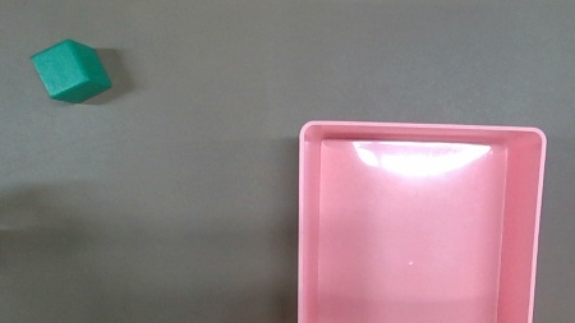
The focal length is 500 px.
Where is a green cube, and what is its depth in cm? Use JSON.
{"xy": [70, 70], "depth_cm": 52.8}
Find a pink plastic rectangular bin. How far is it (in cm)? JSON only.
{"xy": [419, 213], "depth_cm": 58.5}
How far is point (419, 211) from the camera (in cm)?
58.4
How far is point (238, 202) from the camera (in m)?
0.592
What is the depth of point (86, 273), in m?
0.609
